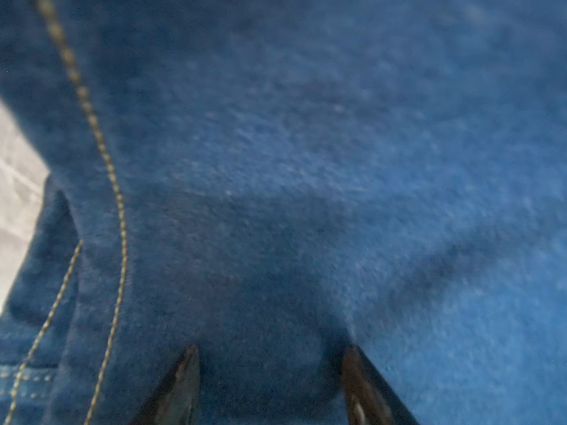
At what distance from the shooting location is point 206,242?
0.087 meters

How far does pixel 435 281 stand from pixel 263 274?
0.187 ft

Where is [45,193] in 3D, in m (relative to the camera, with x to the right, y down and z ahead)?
(-0.080, -0.006, 0.087)

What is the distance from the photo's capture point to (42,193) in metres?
0.089

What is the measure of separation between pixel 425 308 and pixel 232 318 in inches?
2.58

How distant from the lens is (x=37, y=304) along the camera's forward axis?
9.0 cm

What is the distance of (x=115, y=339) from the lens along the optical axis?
8.7 centimetres

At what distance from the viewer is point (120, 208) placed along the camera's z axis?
0.274 feet

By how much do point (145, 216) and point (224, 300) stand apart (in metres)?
0.036

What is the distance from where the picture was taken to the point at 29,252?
0.088 m

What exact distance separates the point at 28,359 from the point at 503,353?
165 millimetres

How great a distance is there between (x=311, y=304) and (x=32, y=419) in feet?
0.341

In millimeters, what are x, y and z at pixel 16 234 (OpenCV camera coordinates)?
(-93, 7, 90)

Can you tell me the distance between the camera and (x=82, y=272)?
0.289ft

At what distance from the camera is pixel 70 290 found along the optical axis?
0.091m

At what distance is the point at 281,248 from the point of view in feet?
0.291

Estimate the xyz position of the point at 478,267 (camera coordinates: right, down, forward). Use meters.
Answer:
(0.063, 0.017, 0.090)

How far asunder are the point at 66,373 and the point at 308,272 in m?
0.087
